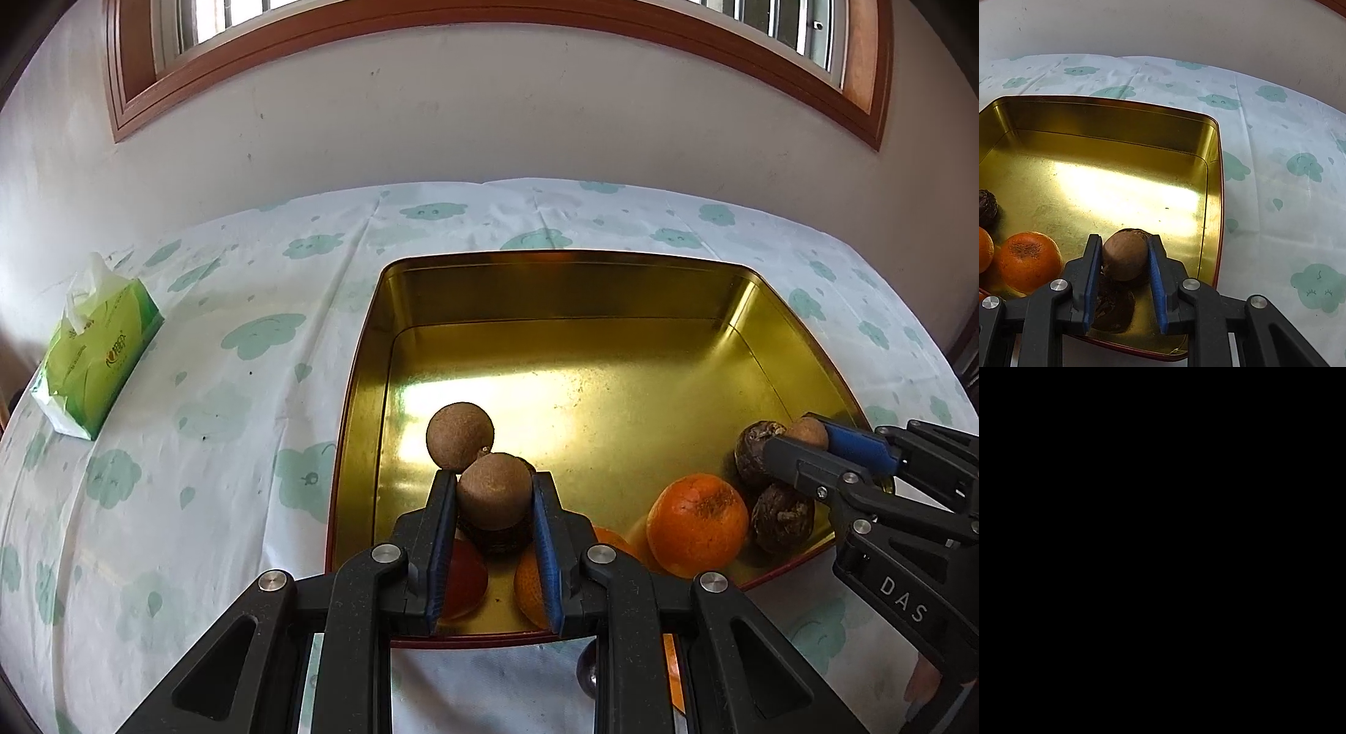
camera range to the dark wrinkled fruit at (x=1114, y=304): 11 cm
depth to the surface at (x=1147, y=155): 22 cm
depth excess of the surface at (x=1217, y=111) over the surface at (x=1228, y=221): 11 cm
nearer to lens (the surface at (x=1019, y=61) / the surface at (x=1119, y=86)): the surface at (x=1119, y=86)
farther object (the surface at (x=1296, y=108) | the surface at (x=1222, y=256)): the surface at (x=1296, y=108)
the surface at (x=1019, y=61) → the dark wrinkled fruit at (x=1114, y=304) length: 54 cm
